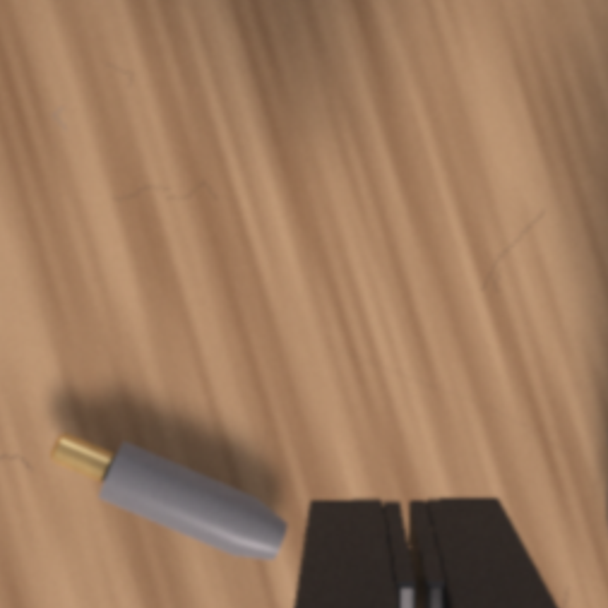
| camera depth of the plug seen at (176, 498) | 16.0cm |
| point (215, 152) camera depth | 16.8cm |
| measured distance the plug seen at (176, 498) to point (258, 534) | 1.6cm |
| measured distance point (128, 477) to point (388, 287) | 5.8cm |
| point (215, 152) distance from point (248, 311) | 3.1cm |
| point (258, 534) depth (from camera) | 16.1cm |
